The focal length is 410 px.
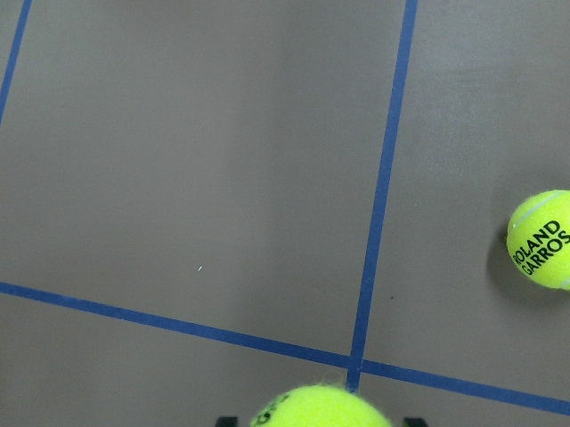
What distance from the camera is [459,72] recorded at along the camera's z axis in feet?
1.143

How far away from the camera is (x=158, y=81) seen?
401 millimetres

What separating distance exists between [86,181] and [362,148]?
0.266 m

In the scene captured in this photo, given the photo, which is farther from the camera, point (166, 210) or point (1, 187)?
point (1, 187)

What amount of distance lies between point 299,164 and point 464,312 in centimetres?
18.2

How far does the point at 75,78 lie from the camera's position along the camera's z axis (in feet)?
1.375

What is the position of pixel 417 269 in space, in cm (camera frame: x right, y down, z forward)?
(10.7, 4.6, 33.4)

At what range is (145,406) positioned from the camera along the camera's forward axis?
0.360 metres

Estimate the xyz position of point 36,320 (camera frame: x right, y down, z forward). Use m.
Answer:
(-0.236, 0.104, 0.390)

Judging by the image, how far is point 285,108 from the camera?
1.223 ft

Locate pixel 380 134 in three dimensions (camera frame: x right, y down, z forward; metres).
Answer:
(0.082, -0.067, 0.354)

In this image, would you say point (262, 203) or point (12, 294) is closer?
point (262, 203)

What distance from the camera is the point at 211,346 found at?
1.170ft

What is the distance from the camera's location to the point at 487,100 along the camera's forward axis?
34.1cm

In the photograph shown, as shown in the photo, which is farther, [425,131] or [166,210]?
[166,210]

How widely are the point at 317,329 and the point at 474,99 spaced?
9.17 inches

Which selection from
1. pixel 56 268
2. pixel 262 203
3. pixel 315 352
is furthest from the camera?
pixel 56 268

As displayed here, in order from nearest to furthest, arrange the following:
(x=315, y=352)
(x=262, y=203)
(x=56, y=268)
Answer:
1. (x=315, y=352)
2. (x=262, y=203)
3. (x=56, y=268)

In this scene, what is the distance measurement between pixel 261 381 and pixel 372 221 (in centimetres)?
16.4

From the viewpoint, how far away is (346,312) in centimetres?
34.0

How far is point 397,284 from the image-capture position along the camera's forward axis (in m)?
0.335

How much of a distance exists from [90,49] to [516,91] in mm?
404

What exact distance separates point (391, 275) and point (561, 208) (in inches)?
5.06
